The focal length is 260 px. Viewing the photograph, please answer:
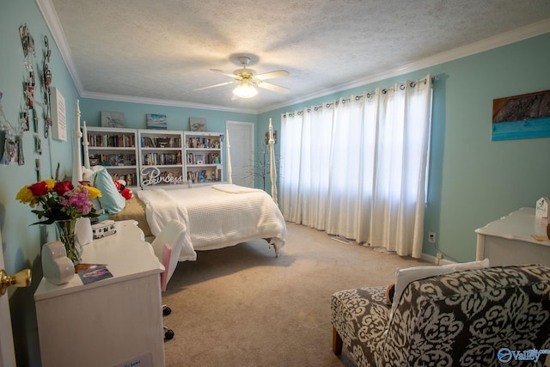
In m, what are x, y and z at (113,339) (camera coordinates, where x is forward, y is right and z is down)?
(1.17, -0.73, 0.71)

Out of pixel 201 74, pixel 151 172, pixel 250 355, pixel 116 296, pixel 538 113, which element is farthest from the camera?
pixel 151 172

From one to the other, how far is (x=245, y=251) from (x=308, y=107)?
2.69m

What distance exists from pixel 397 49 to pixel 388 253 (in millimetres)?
2409

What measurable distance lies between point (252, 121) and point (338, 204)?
3086 millimetres

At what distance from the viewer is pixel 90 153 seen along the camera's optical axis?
15.0 ft

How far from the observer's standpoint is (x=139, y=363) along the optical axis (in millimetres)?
1218

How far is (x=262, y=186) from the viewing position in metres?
6.02

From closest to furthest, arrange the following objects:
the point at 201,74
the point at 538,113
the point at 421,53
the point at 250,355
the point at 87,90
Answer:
the point at 250,355, the point at 538,113, the point at 421,53, the point at 201,74, the point at 87,90

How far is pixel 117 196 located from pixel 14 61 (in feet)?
5.14

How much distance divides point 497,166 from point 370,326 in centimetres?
228

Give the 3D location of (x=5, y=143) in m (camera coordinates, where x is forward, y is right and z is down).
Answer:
(1.06, -1.11, -0.16)

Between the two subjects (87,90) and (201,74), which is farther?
(87,90)

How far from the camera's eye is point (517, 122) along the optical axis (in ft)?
7.72

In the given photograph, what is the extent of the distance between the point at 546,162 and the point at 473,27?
52.1 inches

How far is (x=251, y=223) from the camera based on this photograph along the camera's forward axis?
306 cm

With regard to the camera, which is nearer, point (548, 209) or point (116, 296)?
point (116, 296)

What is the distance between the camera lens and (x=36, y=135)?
5.19 ft

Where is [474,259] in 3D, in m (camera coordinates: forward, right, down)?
(2.68, 2.08, 0.79)

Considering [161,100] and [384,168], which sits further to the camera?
[161,100]

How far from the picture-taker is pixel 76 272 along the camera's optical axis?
1.21 meters

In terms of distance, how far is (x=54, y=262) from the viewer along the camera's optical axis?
1077 millimetres

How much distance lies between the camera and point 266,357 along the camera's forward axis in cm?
165
